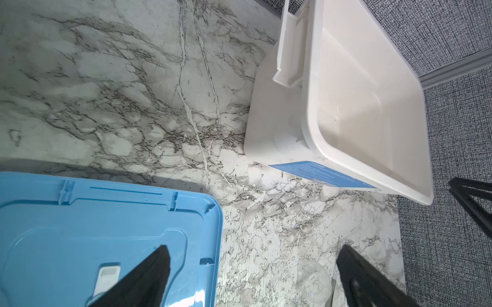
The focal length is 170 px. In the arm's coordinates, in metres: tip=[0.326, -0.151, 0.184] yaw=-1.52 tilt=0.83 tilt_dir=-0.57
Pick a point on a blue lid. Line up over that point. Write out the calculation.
Blue lid: at (75, 226)
Spot straight below the gripper: (184, 218)
Offset right in the picture: about -0.107 m
Offset up in the picture: about 0.001 m
Picture right, in the arm's axes = (cos(yaw), sin(yaw)) = (cos(-1.52), sin(-1.52)) = (0.051, -0.999)
Picture up, in the arm's axes = (-sin(yaw), cos(yaw)) = (0.999, 0.051)
Move = offset right * picture right + offset up * picture up = -0.107 * (0.051, -0.999) + 0.001 * (0.999, 0.051) = (-0.004, 0.107) m
Goal = tip + move = (0.326, -0.151) + (-0.004, 0.107) = (0.322, -0.044) m
Distance to move = sqrt((-0.004)^2 + 0.107^2) = 0.107 m
Lined up already (within 0.02 m)? 0.107 >= 0.02, so no
